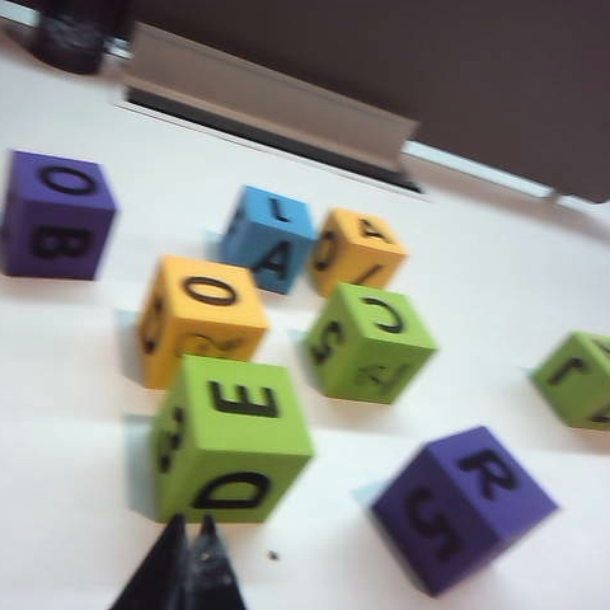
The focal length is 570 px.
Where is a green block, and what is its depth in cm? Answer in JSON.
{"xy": [231, 445], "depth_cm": 21.8}
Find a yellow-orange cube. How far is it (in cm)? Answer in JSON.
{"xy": [203, 305], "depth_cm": 28.0}
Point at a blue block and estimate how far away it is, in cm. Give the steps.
Position in the image: (268, 240)
Edges: (230, 224), (306, 255)
Apparent size = √((306 - 230)² + (255 - 224)²) = 82 px
Real size ≈ 5.8 cm
Depth = focal length × real size / apparent size = 570 × 5.8 / 82 = 40.3 cm
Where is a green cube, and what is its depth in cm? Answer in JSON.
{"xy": [590, 380], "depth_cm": 41.0}
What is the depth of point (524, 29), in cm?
71.1
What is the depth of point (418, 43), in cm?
70.2
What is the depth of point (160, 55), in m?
0.641
